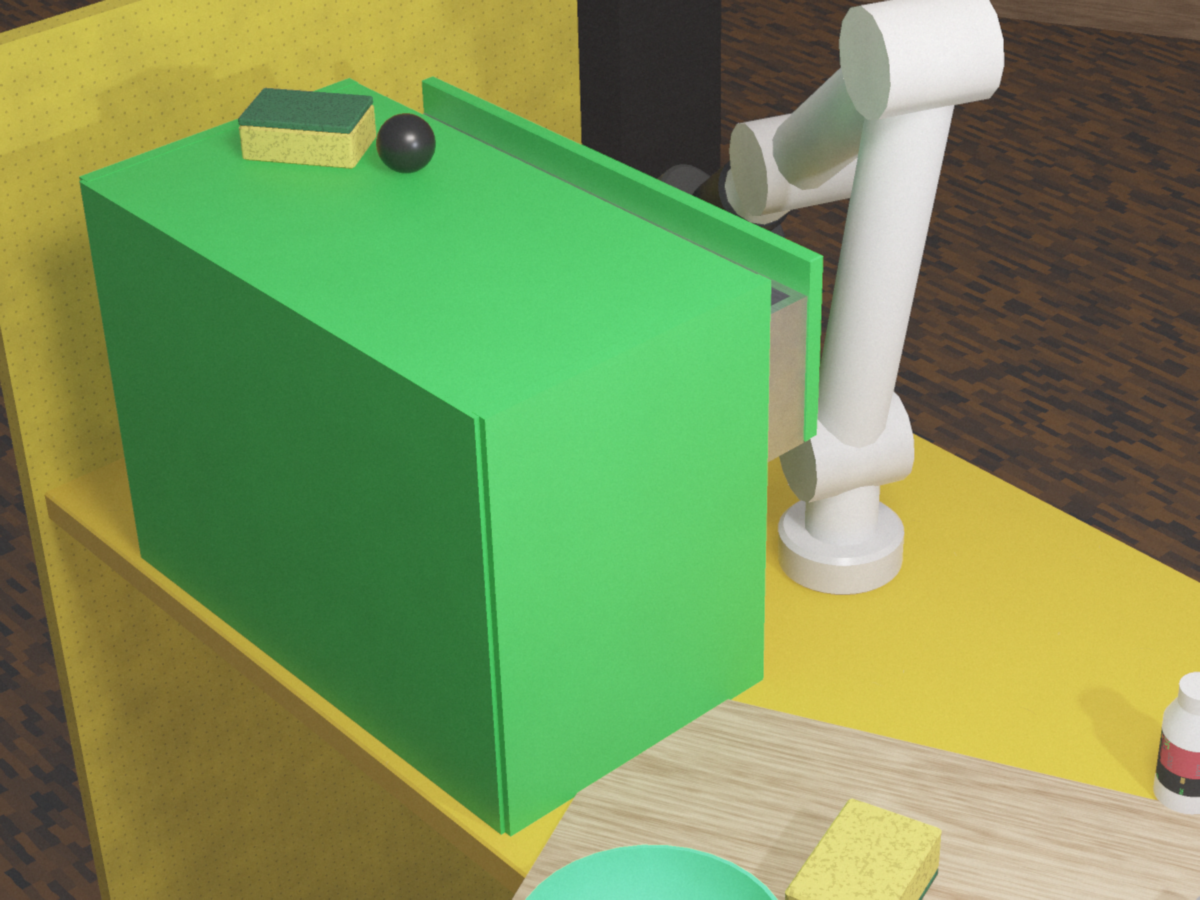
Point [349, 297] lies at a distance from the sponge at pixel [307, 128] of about 0.2 m.
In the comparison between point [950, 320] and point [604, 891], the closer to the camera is point [604, 891].
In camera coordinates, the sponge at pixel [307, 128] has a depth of 1.6 m.
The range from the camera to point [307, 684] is 1.7 m.
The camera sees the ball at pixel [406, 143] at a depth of 1.6 m.
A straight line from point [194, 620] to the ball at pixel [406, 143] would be 0.4 m long.
